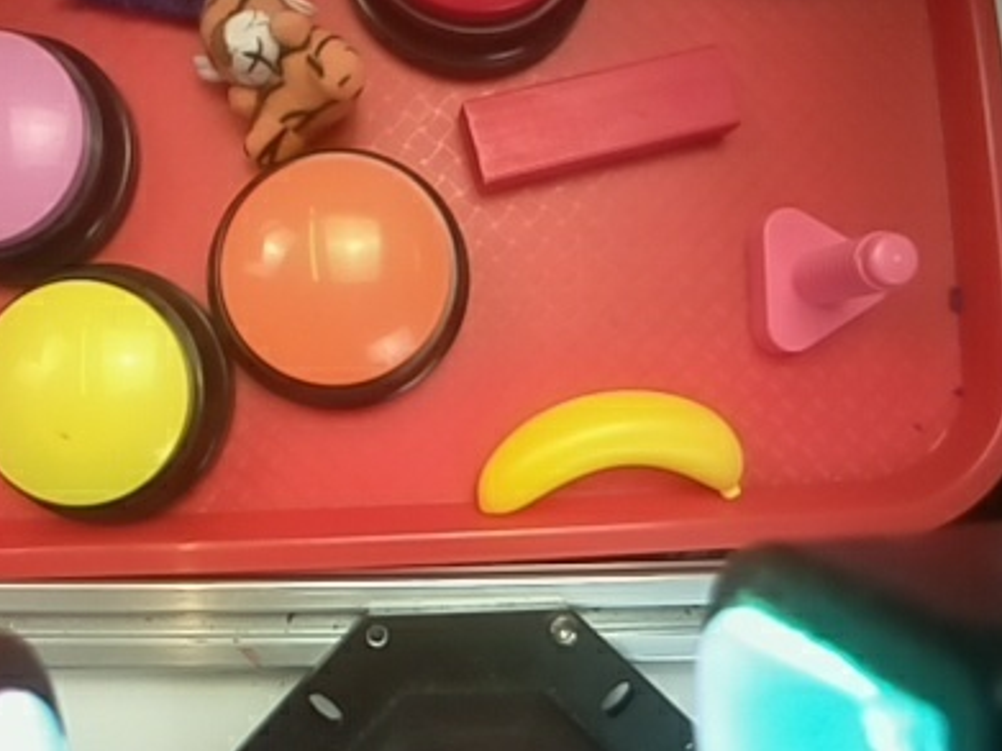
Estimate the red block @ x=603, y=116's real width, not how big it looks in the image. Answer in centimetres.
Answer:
Something like 3.2 centimetres.
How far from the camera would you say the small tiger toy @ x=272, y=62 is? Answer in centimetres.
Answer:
It's about 26.1 centimetres away.
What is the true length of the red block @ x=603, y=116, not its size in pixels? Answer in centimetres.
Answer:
It's about 9.2 centimetres long.
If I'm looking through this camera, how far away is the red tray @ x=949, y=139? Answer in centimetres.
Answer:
29.4 centimetres or so.
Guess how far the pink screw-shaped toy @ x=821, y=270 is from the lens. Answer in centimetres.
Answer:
Around 26.3 centimetres.
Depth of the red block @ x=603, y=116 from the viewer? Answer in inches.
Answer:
Approximately 11.0 inches.
